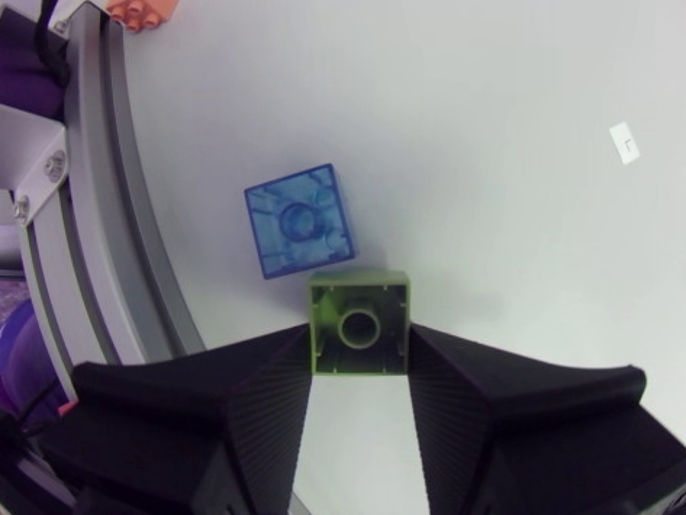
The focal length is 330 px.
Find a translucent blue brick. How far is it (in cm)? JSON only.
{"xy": [295, 203], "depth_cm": 10.6}
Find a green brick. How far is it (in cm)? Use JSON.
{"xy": [358, 298], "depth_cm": 9.9}
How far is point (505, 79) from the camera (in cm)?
12.0
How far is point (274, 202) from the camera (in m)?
0.11
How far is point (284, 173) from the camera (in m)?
0.13
